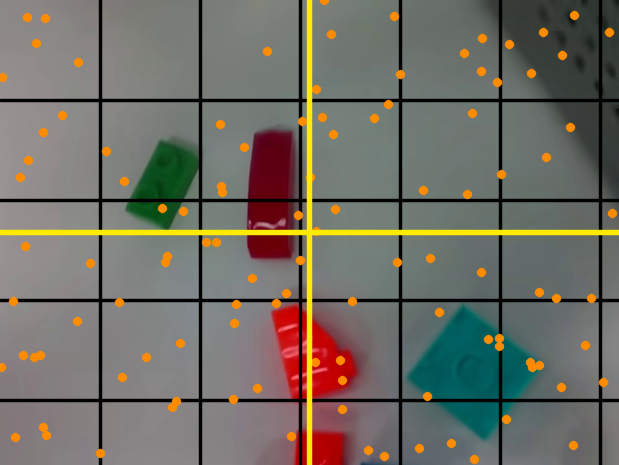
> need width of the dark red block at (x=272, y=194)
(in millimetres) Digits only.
17
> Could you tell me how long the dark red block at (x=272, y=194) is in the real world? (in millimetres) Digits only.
50
